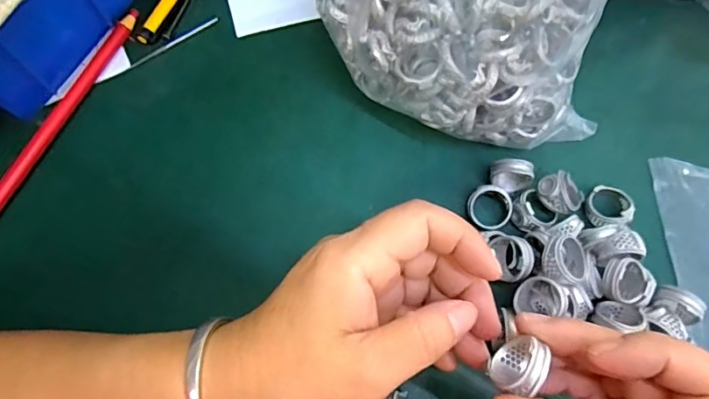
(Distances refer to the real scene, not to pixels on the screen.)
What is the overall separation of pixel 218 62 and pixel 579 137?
231mm

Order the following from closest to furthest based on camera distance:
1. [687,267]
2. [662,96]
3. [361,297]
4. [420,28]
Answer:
[361,297], [420,28], [687,267], [662,96]

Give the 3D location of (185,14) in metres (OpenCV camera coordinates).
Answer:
(-0.110, -0.120, 0.333)

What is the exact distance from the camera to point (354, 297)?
189 millimetres

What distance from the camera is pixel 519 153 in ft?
1.031

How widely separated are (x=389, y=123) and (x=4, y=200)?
9.08 inches

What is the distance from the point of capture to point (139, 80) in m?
0.321

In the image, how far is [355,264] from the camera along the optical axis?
7.48 inches

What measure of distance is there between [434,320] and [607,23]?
256 millimetres

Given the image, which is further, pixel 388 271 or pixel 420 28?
pixel 420 28

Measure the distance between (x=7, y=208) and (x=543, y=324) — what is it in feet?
0.971

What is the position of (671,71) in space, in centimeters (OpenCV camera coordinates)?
(20.6, -8.3, 33.2)

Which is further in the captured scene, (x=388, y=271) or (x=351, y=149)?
(x=351, y=149)

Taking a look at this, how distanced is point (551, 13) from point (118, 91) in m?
0.254

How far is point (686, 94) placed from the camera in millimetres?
326

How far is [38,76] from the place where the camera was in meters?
0.296

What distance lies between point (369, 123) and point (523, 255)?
122 mm

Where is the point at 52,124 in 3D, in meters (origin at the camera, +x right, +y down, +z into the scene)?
(-0.181, -0.045, 0.306)

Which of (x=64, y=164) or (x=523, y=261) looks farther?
(x=64, y=164)

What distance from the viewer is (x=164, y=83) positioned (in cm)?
32.2

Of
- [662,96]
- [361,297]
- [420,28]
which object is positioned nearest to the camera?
[361,297]

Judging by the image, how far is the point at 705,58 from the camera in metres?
0.335

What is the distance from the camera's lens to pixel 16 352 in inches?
8.63
